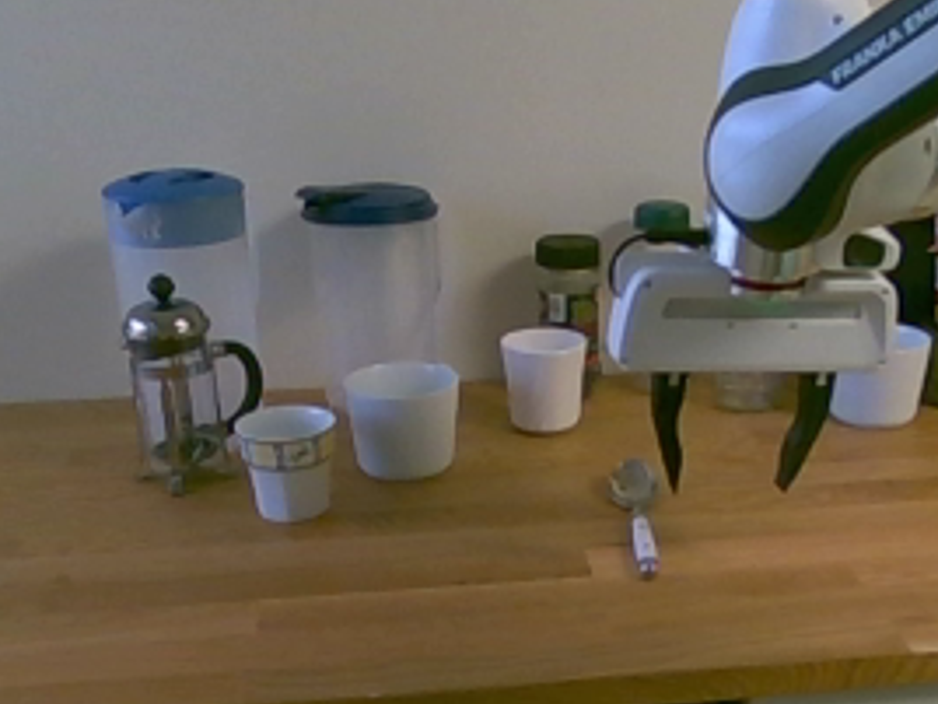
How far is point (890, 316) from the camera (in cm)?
96.6
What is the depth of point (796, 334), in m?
0.966
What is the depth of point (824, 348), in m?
0.975
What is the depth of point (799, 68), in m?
0.743
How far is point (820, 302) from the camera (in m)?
0.960
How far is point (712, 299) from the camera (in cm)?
94.6
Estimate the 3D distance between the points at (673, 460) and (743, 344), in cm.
10.0
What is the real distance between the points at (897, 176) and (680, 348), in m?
0.213
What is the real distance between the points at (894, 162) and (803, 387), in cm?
23.5
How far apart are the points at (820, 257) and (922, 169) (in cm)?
12.4
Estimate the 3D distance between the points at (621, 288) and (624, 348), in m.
0.040
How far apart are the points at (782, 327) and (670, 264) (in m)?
0.093
